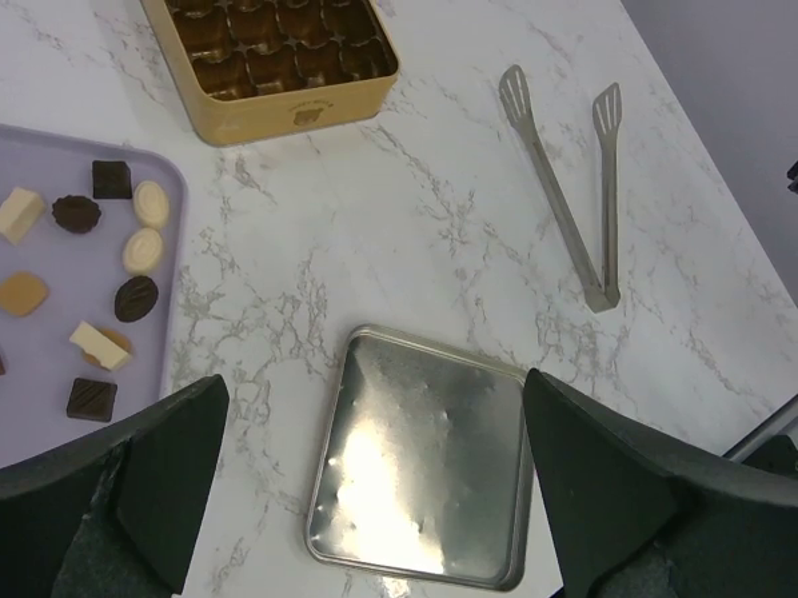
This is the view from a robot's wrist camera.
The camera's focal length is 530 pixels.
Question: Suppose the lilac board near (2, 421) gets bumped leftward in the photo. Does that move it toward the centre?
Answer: No

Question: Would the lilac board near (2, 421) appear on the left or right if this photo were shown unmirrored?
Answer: Left

